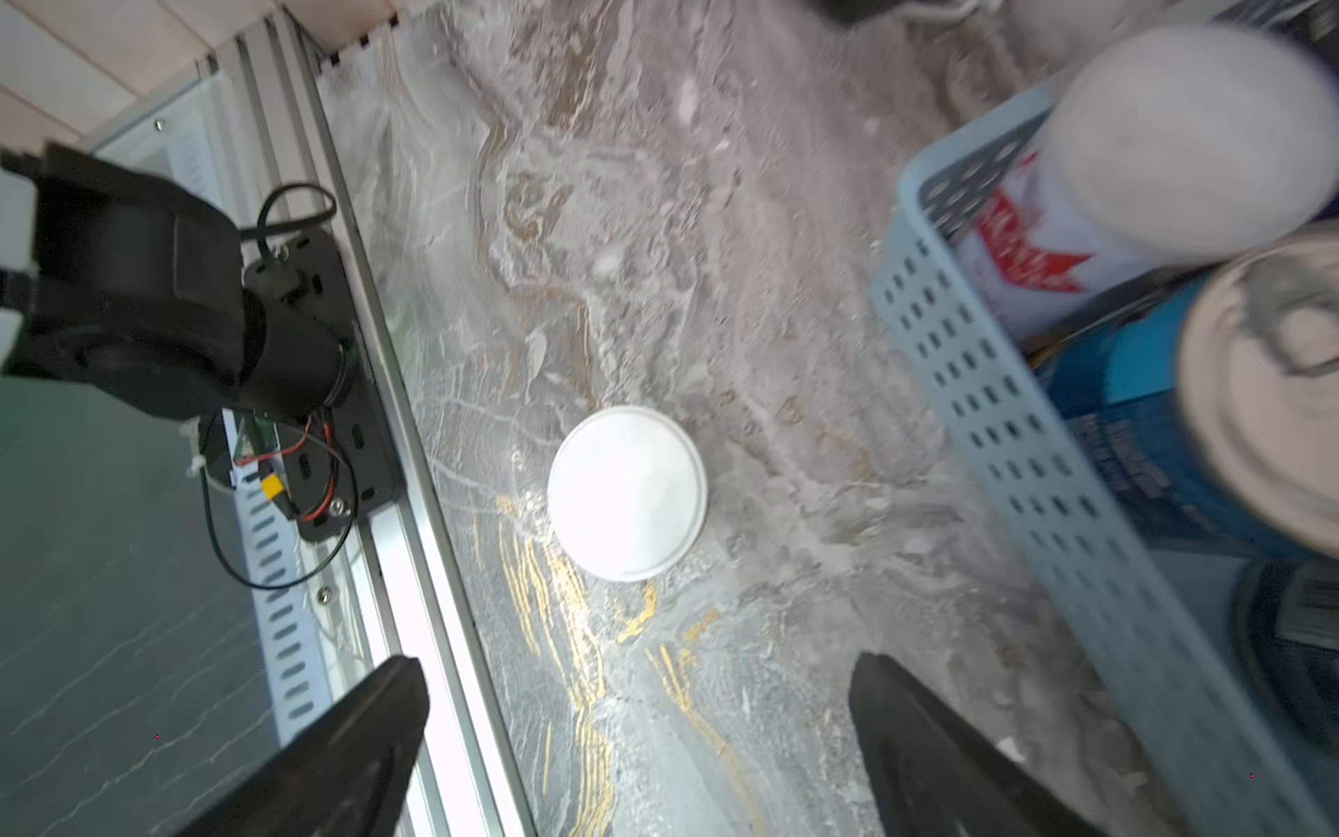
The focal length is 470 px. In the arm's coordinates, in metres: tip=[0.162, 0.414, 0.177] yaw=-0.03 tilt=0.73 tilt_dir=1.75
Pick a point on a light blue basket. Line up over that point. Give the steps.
Light blue basket: at (1197, 719)
Where the gripper would land: (704, 596)
Error right in the picture ≈ 0.166 m
Error up in the picture ≈ -0.026 m
Picture right, in the arm's axes = (cos(yaw), sin(yaw)) = (cos(-0.03), sin(-0.03)) = (1.000, -0.030)
Picture up, in the arm's axes = (-sin(yaw), cos(yaw)) = (0.030, 1.000)
Move = error right × picture right + error up × picture up = 0.166 × (1.000, -0.030) + (-0.026) × (0.030, 1.000) = (0.165, -0.031) m
Goal = tip + move = (0.162, 0.414) + (0.165, -0.031) = (0.327, 0.383) m
Length of the move = √(0.165² + (-0.031)²) = 0.168 m
Lined up before the move (within 0.02 m)? 0.168 ≥ 0.02, so no
